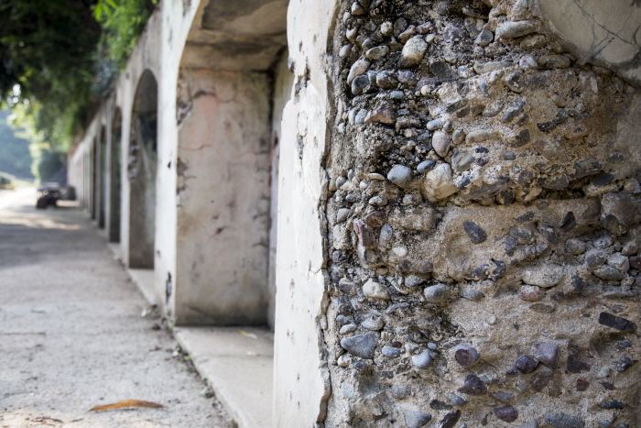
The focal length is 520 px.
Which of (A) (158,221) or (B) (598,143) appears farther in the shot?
(A) (158,221)

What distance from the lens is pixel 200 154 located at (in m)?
3.35

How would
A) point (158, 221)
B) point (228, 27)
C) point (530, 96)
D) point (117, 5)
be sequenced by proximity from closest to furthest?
point (530, 96)
point (228, 27)
point (158, 221)
point (117, 5)

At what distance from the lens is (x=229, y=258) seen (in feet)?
11.2

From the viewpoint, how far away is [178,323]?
3.34 m

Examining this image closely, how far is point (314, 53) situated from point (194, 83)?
6.60 feet

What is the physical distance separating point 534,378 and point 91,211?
12.3 m

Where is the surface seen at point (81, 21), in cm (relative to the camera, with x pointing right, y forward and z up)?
(-374, 818, 302)

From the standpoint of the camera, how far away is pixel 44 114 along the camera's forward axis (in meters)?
10.7

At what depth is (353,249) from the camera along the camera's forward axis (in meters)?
1.37

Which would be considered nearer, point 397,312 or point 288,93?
point 397,312

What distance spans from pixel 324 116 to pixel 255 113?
2070mm

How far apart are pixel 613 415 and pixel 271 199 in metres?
2.52

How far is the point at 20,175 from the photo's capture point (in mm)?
47125

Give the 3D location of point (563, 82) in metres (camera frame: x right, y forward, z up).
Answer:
(0.55, 1.18, 0.30)

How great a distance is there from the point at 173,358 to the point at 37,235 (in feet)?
21.3

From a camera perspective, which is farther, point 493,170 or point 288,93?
point 288,93

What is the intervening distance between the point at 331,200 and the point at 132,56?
179 inches

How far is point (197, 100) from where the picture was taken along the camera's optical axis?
3311mm

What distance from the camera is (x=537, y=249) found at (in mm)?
1221

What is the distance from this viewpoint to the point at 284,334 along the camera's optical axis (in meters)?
1.66

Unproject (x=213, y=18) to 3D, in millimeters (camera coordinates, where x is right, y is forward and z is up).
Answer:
(-558, 2729, 1021)

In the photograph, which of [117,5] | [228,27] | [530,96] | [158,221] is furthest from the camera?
[117,5]
